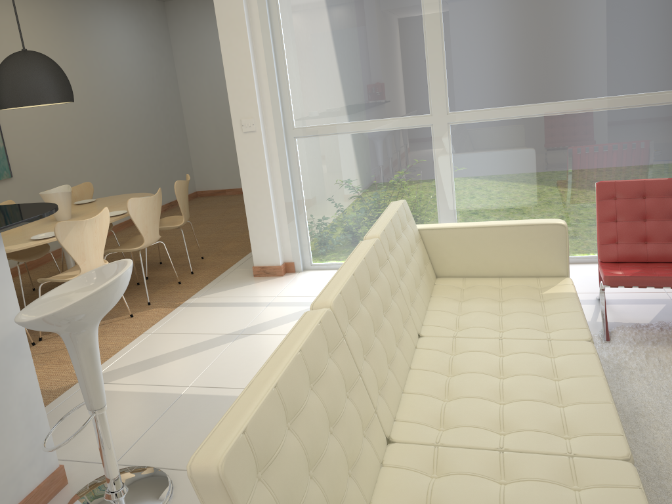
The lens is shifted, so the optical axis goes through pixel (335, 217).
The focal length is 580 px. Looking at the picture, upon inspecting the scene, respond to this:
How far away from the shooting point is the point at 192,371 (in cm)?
354

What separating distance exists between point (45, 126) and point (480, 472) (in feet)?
21.5

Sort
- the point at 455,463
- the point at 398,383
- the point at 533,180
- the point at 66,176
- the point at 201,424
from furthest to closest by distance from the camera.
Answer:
the point at 66,176 > the point at 533,180 > the point at 201,424 > the point at 398,383 > the point at 455,463

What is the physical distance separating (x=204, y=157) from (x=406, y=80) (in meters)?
5.83

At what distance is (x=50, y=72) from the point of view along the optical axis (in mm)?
4694

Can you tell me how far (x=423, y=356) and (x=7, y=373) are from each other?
66.4 inches

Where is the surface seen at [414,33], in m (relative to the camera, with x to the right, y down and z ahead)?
(0.61, -1.43, 4.51)

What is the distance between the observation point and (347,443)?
1610mm

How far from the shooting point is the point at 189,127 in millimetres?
9673

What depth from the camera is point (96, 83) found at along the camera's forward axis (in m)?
7.60

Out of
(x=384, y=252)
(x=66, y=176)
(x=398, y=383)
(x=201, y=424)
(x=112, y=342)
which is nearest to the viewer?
(x=398, y=383)

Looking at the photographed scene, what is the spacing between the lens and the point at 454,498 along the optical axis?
1.61 meters

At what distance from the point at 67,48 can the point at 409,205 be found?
4935 millimetres

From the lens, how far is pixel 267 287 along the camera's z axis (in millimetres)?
4908

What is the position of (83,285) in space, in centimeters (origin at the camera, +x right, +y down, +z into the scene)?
(-104, 28, 239)

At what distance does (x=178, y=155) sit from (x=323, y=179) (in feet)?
16.8

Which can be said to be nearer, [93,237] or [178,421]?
[178,421]

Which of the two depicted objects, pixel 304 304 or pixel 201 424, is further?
pixel 304 304

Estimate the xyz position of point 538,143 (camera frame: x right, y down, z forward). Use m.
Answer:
(1.56, -0.57, 4.47)

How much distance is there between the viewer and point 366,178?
4.90 metres

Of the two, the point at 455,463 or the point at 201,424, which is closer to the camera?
the point at 455,463

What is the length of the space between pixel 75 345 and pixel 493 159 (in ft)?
11.1

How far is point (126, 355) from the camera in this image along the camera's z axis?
3881mm
